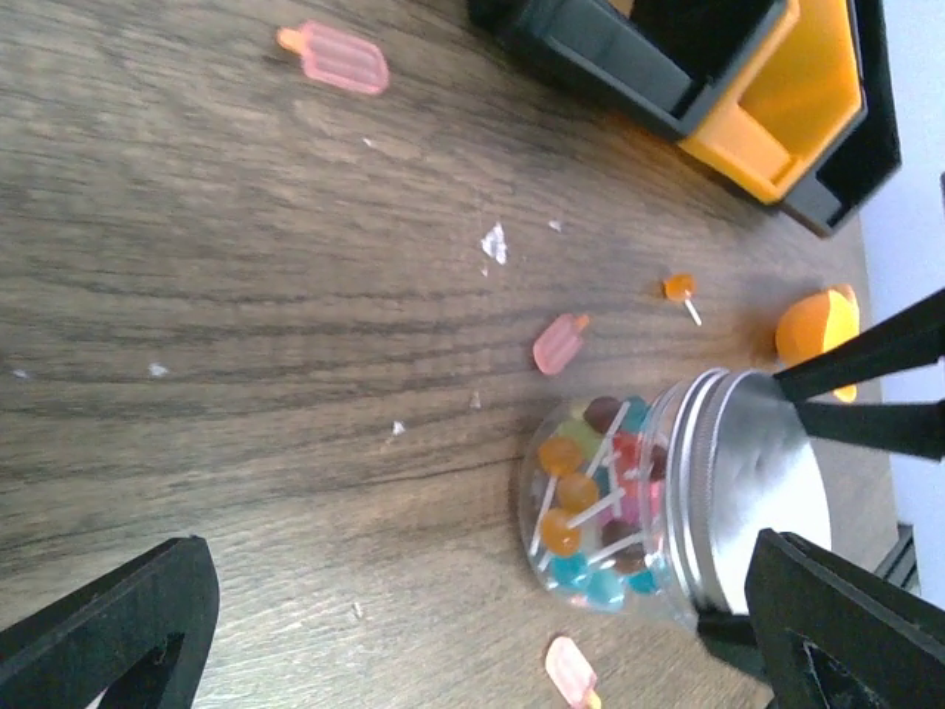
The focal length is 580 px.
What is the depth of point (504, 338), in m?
0.214
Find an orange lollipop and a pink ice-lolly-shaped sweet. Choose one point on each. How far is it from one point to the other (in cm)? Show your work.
Orange lollipop: pixel (563, 539), depth ≈ 18.8 cm
Pink ice-lolly-shaped sweet: pixel (340, 59), depth ≈ 17.0 cm
Gap in the image plane ≈ 16.3 cm
Depth gap = 18.8 − 17.0 = 1.8 cm
Straight-line distance = √(gap in the image plane² + depth gap²) = √(16.3² + 1.8²) = 16.4 cm
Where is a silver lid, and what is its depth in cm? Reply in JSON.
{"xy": [743, 473], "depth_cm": 16.7}
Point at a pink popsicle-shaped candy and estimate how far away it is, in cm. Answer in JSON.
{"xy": [558, 343], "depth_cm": 23.5}
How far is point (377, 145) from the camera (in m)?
0.182
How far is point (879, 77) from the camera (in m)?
0.407
